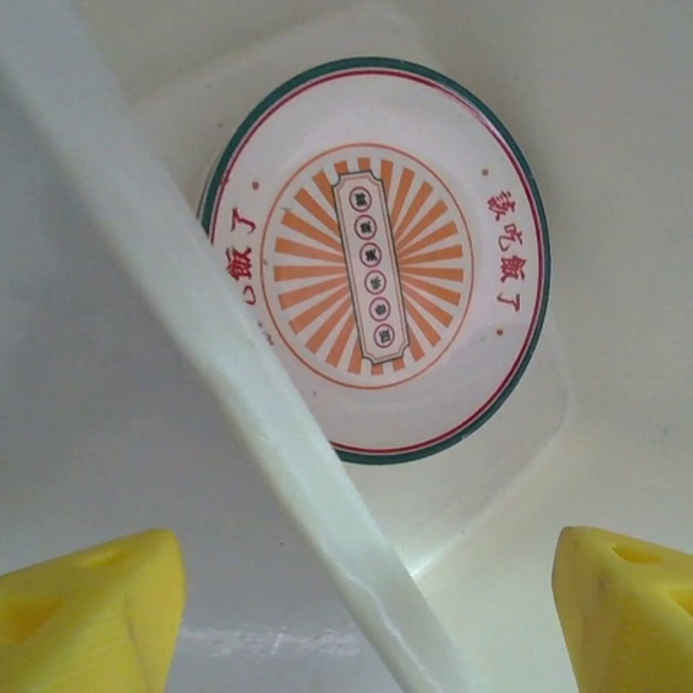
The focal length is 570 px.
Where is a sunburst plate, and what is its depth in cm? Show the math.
Location: (387, 260)
Edge pixels: (293, 80), (494, 410)
Span in the image = √((494 - 293)² + (410 - 80)²) = 386 px
True span ≈ 17.9 cm
Distance from the camera = focal length × true span / span in the image = 570 × 17.9 / 386 = 26.4 cm
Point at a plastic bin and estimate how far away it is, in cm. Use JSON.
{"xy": [243, 390], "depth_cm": 9.1}
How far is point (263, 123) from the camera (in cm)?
22.5
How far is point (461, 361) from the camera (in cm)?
28.7
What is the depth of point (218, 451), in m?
0.267
